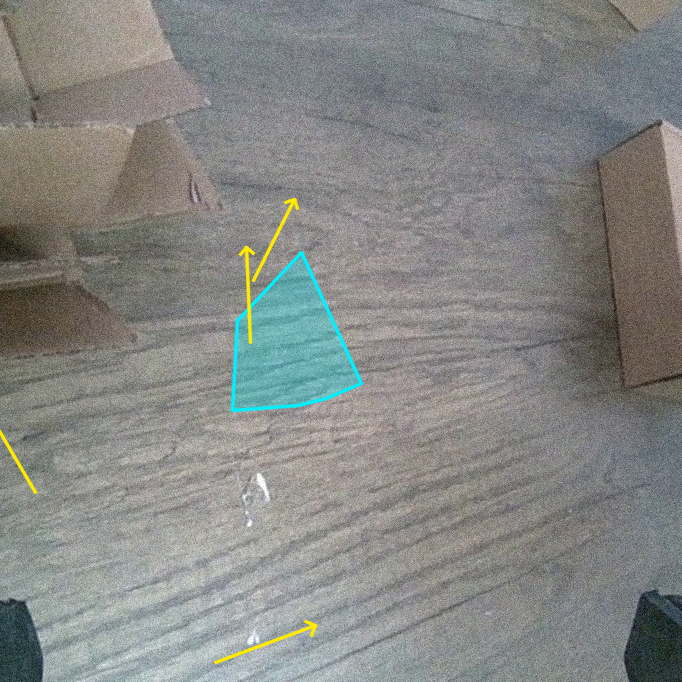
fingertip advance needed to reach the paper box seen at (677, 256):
350 millimeters
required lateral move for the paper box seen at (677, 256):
right
